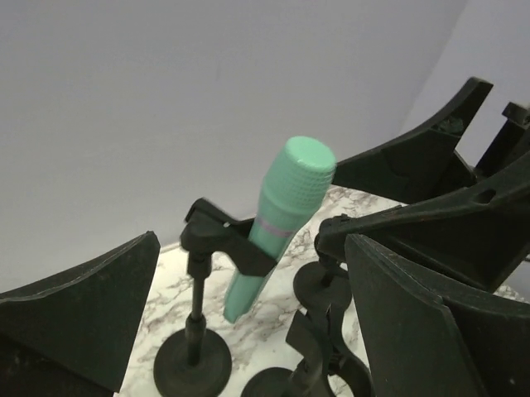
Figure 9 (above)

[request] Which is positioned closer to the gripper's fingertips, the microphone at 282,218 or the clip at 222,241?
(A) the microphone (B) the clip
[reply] (A) the microphone
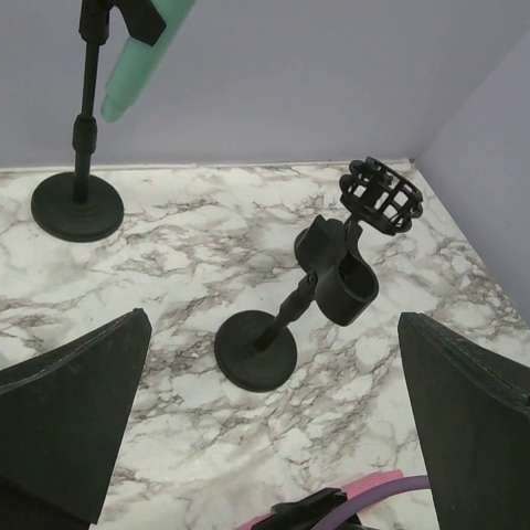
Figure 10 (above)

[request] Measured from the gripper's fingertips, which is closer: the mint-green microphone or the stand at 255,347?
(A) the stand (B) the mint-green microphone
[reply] (B) the mint-green microphone
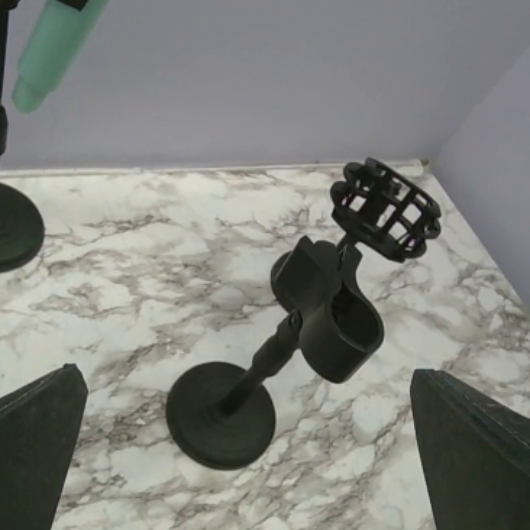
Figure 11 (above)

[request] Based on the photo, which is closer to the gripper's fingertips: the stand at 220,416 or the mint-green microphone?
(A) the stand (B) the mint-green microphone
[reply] (B) the mint-green microphone
